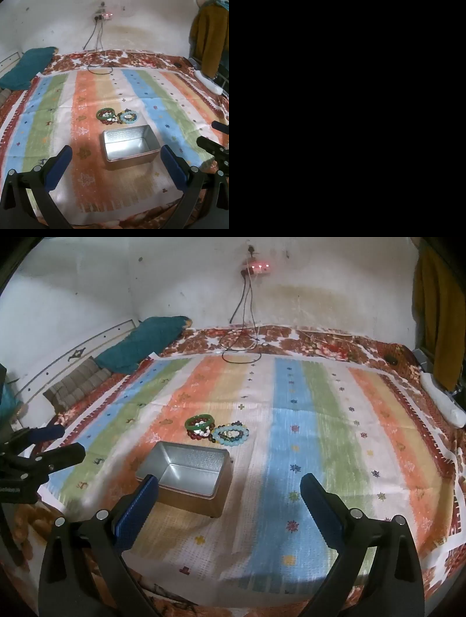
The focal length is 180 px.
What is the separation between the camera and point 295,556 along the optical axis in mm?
194

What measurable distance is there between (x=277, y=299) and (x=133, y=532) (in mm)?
1145

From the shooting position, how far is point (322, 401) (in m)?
0.467

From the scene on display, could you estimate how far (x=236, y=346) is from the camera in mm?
834

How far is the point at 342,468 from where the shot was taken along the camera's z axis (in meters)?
0.302

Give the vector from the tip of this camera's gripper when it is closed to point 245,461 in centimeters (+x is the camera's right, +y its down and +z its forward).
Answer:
(2.4, 2.8, 21.5)

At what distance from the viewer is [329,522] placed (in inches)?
2.73

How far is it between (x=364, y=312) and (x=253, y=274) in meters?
0.703

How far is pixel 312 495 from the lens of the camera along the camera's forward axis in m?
0.091

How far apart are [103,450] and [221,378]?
1.446ft

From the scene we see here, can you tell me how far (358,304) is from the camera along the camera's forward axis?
667mm

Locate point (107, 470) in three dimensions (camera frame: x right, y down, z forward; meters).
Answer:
(-0.286, 0.097, 0.330)

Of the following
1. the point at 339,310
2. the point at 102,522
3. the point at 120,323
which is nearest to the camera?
the point at 102,522

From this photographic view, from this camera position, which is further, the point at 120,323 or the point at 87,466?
the point at 120,323

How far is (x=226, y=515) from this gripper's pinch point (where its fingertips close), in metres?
0.164

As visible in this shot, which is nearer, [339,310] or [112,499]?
[112,499]

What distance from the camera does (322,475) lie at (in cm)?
29.8

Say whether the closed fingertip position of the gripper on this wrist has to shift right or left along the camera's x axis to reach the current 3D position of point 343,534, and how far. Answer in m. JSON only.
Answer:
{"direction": "right", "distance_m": 0.047}

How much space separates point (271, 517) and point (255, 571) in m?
0.091

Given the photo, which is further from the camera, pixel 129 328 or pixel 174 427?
pixel 129 328

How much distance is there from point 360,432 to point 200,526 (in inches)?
16.35

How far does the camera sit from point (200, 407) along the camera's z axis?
1.598 ft

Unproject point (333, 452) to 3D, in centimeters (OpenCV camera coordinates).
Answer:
(21.4, 5.2, 33.4)

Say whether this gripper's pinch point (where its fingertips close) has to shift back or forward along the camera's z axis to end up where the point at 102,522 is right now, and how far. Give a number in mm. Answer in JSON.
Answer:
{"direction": "back", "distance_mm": 72}

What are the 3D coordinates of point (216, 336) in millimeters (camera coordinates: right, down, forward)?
(-94, -532, 945)

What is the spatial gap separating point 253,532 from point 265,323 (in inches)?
42.55

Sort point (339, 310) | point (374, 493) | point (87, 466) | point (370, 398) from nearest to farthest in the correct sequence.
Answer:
point (374, 493)
point (87, 466)
point (370, 398)
point (339, 310)
